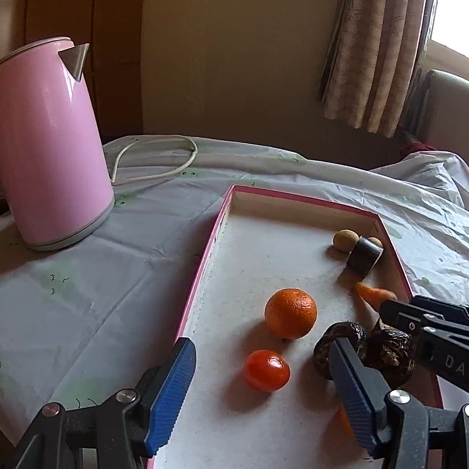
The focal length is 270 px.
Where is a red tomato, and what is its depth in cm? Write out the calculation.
Pixel: (267, 370)
Edges: (244, 362), (289, 380)
Size in pixels = √((289 − 244)² + (380 − 362)²) = 48 px
Real size ≈ 3.2 cm
Depth = focal length × real size ÷ size in pixels = 270 × 3.2 ÷ 48 = 18.0 cm
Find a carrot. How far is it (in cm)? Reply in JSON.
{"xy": [375, 292], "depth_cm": 23.0}
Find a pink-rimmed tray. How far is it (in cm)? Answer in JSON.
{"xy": [206, 266], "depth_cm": 23.1}
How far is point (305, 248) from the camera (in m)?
0.294
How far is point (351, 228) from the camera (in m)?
0.328
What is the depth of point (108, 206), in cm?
29.9
